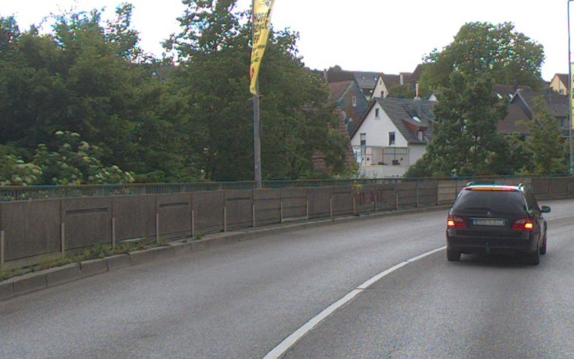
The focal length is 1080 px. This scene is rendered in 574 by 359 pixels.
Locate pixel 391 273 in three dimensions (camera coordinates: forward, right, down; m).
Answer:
(17.75, 1.72, 1.49)

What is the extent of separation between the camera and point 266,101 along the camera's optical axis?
3889cm

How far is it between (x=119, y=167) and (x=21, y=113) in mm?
4297

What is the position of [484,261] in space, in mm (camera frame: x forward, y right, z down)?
(20463, 3795, 1518)

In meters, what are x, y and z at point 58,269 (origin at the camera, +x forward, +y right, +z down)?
(15.42, -3.16, 1.19)

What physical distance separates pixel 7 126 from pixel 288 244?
44.4 feet

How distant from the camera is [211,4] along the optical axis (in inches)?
1586

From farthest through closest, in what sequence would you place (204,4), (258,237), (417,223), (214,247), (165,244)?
(204,4)
(417,223)
(258,237)
(214,247)
(165,244)

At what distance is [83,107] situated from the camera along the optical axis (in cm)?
3210

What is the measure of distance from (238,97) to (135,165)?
6506 mm

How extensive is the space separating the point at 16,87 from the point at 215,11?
1162 cm

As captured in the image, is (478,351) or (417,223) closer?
(478,351)

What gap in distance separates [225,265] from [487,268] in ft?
15.2

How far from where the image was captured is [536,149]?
69334 millimetres

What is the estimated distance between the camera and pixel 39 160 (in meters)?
30.7

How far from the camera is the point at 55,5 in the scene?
35.1 metres

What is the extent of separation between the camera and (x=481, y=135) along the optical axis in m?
62.4

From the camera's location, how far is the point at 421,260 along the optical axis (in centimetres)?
2068

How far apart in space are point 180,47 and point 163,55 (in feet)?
8.27

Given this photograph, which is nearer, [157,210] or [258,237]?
[157,210]

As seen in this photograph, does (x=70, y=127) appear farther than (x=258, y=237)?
Yes

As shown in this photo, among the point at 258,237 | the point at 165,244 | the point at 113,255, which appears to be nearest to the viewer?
the point at 113,255

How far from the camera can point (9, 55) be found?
3485 centimetres
